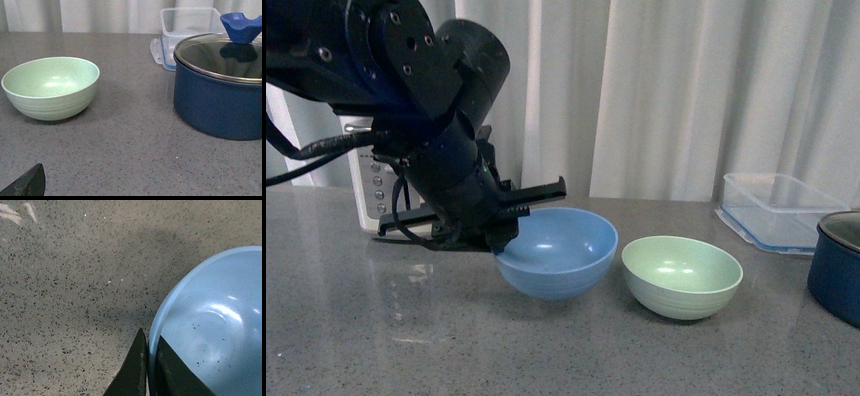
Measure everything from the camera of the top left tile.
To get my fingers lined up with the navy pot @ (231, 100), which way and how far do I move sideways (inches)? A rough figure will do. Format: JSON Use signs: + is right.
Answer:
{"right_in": 4}
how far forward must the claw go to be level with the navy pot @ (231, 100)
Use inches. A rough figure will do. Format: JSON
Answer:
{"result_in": 9}
